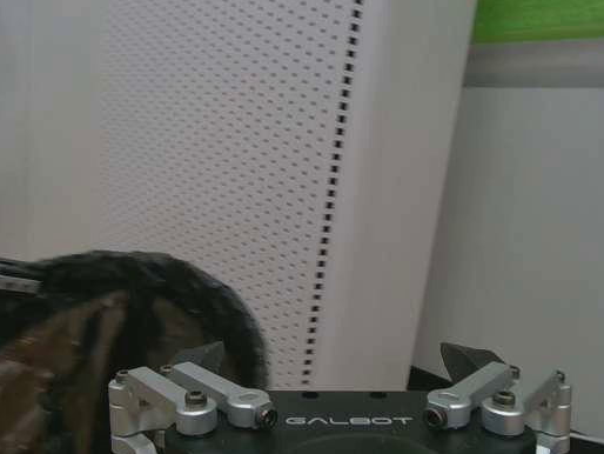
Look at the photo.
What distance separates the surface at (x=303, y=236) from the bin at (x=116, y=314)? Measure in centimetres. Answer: 28.4 cm
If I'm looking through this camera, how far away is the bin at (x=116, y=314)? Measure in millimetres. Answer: 363 mm
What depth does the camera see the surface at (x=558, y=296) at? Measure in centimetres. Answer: 76.6 cm
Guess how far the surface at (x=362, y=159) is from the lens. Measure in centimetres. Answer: 56.5 cm
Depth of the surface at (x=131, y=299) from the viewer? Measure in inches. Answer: 14.2 in
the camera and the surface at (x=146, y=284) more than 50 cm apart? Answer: no
